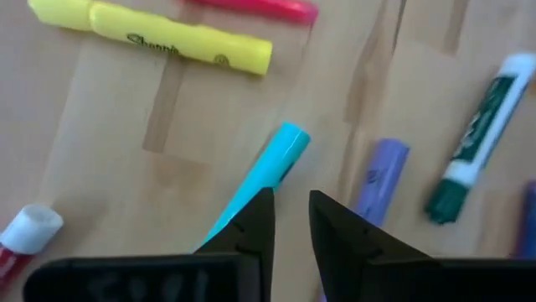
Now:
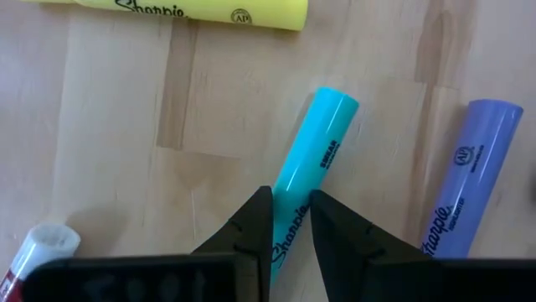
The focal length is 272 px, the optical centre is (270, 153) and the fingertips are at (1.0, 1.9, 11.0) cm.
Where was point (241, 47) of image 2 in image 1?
[219, 82]
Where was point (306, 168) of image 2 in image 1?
[268, 180]
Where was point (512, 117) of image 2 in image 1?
[403, 152]
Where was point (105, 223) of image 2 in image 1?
[86, 208]
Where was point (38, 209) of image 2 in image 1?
[29, 192]
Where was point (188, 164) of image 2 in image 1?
[166, 166]
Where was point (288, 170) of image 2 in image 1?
[252, 181]
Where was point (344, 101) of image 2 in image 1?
[301, 134]
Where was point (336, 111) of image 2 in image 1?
[294, 140]
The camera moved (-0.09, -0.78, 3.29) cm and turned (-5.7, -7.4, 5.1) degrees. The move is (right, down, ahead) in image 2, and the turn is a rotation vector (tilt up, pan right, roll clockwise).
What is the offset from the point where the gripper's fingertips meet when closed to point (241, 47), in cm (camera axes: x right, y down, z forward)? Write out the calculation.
Same point in image 1: (219, 82)
Lens distortion: small
With the camera's turn undone = (219, 82) rotated by (5.7, 7.4, -5.1) degrees = (246, 57)
Parallax in y = 57 - 47 = 10 px
Pixels from centre = 57 - 153 = -96 px
Depth = (focal length * move down - pixels from centre * move ahead) / parallax = (272 * (-0.78) - (-96) * 3.29) / 10 = (-212.16 - (-315.84)) / 10 = 103.68 / 10 = 10.4 cm
Right of the camera = (x - centre x) * depth / focal length = (241 - 270) * 10.4 / 272 = -1.1 cm
Down from the camera = (y - centre y) * depth / focal length = (47 - 153) * 10.4 / 272 = -4.1 cm
Offset = (right, down, depth) - fingertips = (-1.1, -4.1, 10.4) - (1.0, 1.9, 11.0) = (-2.1, -6.0, -0.6) cm
If I closed now, would that point be between the fingertips? no
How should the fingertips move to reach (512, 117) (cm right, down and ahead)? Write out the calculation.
Same point in image 1: (403, 152)
Lens distortion: small
With the camera's turn undone = (403, 152) rotated by (5.7, 7.4, -5.1) degrees = (449, 109)
Parallax in x = 449 - 512 = -63 px
Pixels from centre = 449 - 270 = 179 px
Depth = (focal length * move right - pixels from centre * move ahead) / parallax = (272 * (-0.09) - 179 * 3.29) / (-63) = (-24.48 - 588.91) / (-63) = -613.39 / (-63) = 9.7 cm
Right of the camera = (x - centre x) * depth / focal length = (512 - 270) * 9.7 / 272 = 8.6 cm
Down from the camera = (y - centre y) * depth / focal length = (117 - 153) * 9.7 / 272 = -1.3 cm
Offset = (right, down, depth) - fingertips = (8.6, -1.3, 9.7) - (1.0, 1.9, 11.0) = (7.6, -3.2, -1.3) cm
If I closed now, would that point be between the fingertips? no
